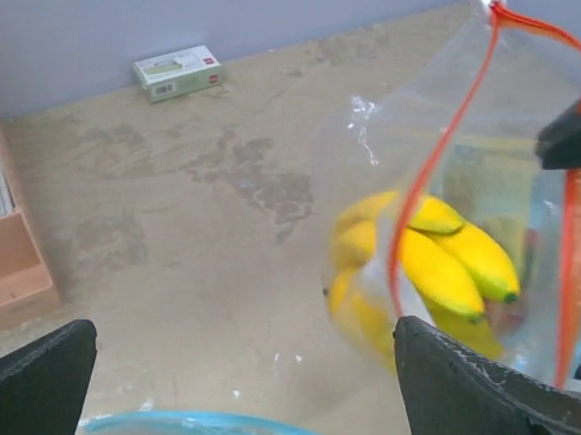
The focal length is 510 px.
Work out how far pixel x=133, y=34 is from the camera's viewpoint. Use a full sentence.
Pixel x=133, y=34 sits 69.0 centimetres from the camera.
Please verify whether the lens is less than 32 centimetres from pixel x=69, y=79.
No
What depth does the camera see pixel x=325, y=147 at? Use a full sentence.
Relative to the camera, pixel x=325, y=147 sits at a depth of 67.9 centimetres.
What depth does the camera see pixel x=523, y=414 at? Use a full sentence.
The camera is separated from pixel x=523, y=414 by 7.8 centimetres.
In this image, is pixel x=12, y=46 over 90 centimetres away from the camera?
No
